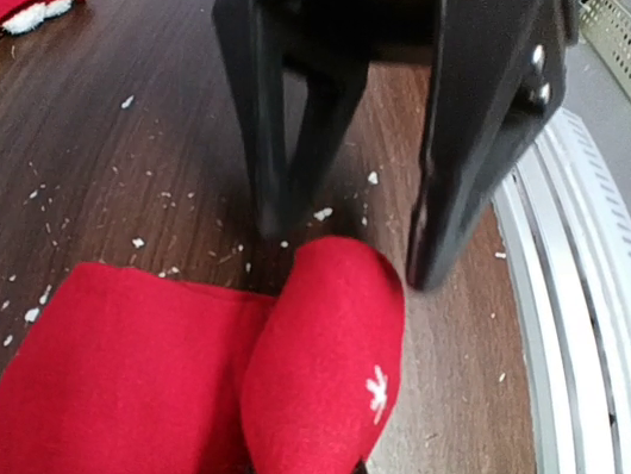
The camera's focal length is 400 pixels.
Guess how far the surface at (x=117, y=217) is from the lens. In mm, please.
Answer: Close to 132 mm.
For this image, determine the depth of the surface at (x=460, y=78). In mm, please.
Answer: The depth is 73 mm.
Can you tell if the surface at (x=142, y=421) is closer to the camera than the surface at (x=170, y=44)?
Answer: yes
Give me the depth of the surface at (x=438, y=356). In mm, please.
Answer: About 136 mm from the camera.
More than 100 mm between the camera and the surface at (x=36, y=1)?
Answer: yes
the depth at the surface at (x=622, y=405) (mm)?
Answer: Its depth is about 144 mm.
